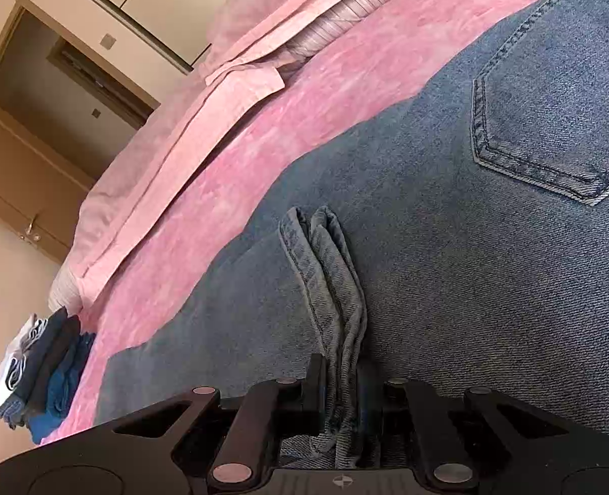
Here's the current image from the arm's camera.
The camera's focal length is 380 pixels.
Is the camera closer to the spot at column 343, row 194 than to the spot at column 198, row 260?
(a) Yes (b) No
a

How far apart, point to point, are the spot at column 429, row 214 and the spot at column 228, row 154?
(a) 59.4 centimeters (b) 178.6 centimeters (c) 103.0 centimeters
a

Please tell me the depth of the back pocket @ column 606, row 87 as seen from the camera.
(a) 8.3 centimeters (b) 11.9 centimeters
b

Does the spot at column 526, row 275 lie beyond 20 centimeters of the camera?
(a) Yes (b) No
b

What's the depth to the spot at column 429, row 214?
(a) 8.7 centimeters (b) 17.2 centimeters
b

If I'm looking through this camera, how far away is the spot at column 429, row 366?
(a) 13.3 centimeters (b) 1.3 centimeters (c) 2.8 centimeters (d) 6.1 centimeters
a

